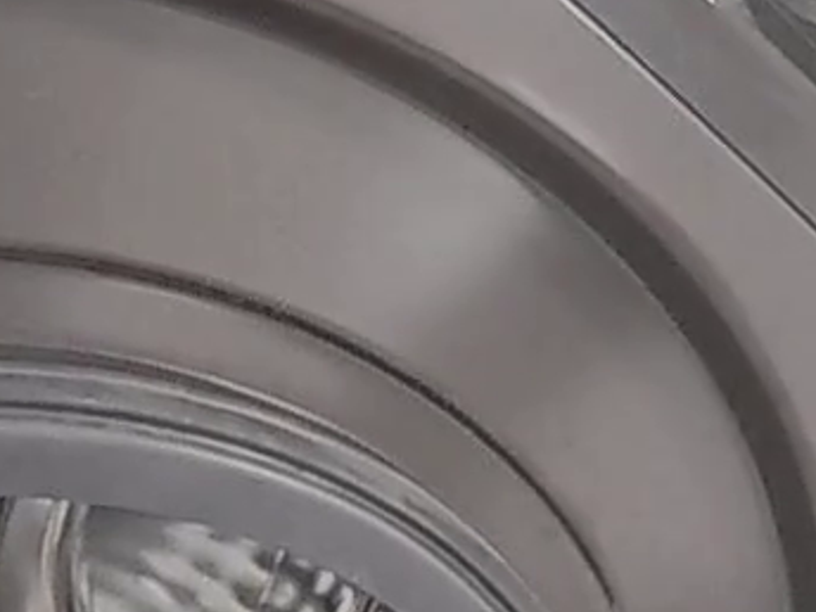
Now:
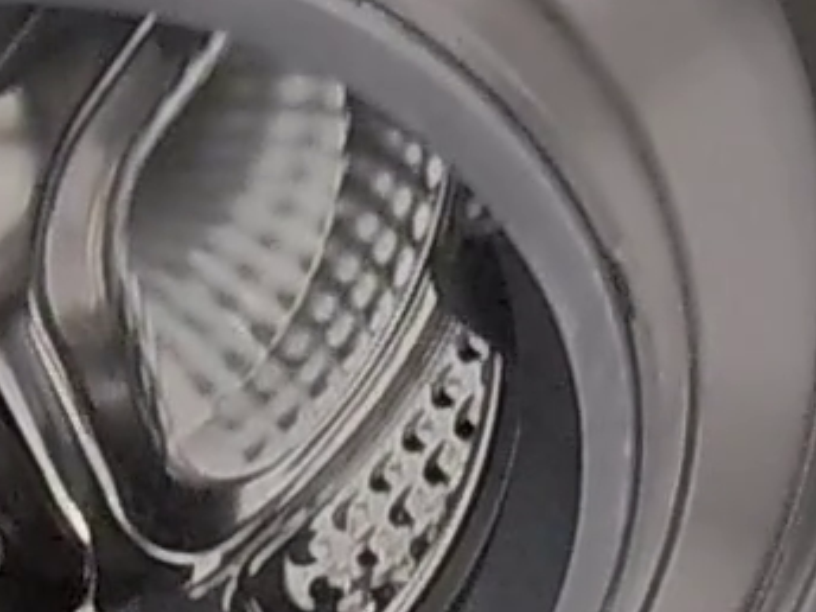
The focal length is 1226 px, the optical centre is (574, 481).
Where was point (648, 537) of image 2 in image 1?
out of view
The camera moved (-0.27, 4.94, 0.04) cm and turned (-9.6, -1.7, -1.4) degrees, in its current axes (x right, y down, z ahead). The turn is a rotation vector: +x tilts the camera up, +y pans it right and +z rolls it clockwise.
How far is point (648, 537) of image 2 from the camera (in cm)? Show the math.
Same point in image 1: out of view, so can't triangulate
Depth by eye ≈ 34.8 cm
